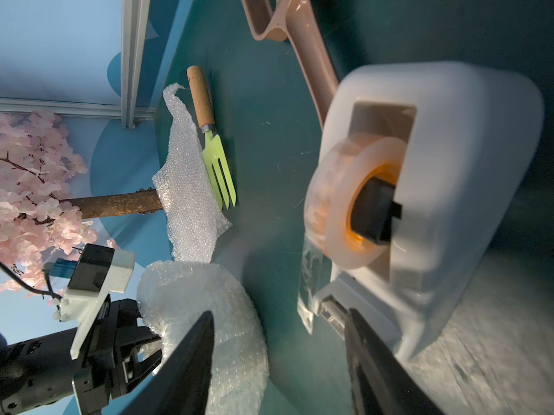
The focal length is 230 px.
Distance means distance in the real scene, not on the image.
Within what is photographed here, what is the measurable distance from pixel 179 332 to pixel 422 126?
253mm

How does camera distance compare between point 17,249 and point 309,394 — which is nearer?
point 309,394

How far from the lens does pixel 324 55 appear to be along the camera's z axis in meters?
0.13

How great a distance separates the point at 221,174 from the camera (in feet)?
1.02

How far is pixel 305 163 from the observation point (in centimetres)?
17.9

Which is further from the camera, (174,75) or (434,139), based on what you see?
(174,75)

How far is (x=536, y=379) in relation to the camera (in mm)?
91

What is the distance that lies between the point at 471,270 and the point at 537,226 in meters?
0.03

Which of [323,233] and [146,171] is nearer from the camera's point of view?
[323,233]

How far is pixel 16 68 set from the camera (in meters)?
0.52

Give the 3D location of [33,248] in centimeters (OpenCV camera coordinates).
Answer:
(-54.6, 8.5, 51.4)

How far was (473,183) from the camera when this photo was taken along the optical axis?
2.65 inches

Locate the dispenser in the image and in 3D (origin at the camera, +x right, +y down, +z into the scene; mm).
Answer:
(446, 180), at (48, -7, 67)

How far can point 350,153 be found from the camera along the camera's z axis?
82mm

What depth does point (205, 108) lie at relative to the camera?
31.2 centimetres

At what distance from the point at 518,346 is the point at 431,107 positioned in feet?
0.31

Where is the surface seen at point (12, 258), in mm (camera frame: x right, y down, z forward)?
(-567, 102, 492)

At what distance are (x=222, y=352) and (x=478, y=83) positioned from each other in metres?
0.26
